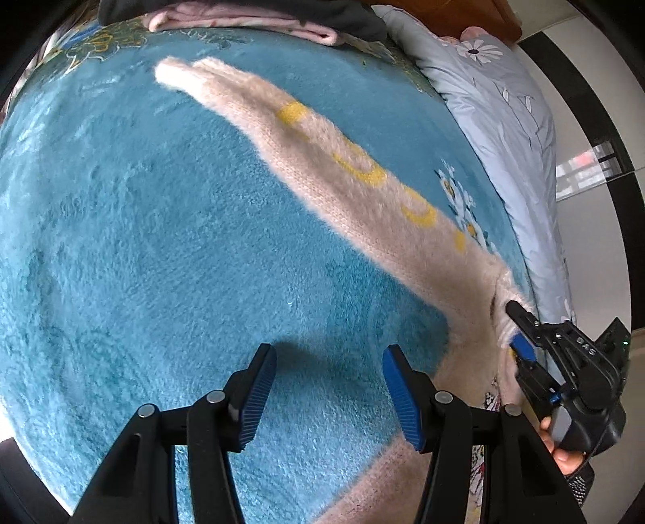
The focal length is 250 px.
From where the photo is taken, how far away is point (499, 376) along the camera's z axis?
0.637 ft

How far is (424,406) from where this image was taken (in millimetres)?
71

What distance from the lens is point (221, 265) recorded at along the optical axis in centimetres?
11.7

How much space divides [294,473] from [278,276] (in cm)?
11.2

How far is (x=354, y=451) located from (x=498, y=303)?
196 millimetres

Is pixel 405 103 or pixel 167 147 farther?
pixel 405 103

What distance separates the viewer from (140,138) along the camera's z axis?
100mm

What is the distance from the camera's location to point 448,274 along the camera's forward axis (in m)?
0.183

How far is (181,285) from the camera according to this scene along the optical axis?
105mm

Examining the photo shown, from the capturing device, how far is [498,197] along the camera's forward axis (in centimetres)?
40.4

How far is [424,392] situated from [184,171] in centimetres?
15.9

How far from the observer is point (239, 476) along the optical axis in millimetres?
93

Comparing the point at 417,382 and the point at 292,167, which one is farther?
the point at 292,167

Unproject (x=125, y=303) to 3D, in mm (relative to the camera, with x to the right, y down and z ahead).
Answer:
(-94, 9, 88)

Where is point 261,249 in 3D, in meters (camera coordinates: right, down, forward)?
(-0.035, -0.018, 0.130)

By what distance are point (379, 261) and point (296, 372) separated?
0.263ft

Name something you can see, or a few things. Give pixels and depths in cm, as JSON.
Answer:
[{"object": "teal blanket", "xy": [161, 242], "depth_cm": 10.2}, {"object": "fuzzy beige sweater", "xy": [355, 190], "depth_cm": 14.7}]
